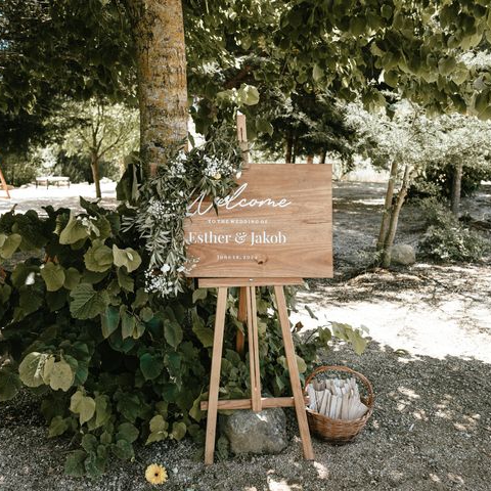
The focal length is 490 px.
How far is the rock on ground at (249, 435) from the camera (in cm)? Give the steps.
Endpoints: (220, 431), (287, 431)
Actual size: about 38.9 cm
Size in pixels = 287 - 220 = 67 px
Distance = focal length * actual size / size in pixels = 490 * 38.9 / 67 = 284.5 cm
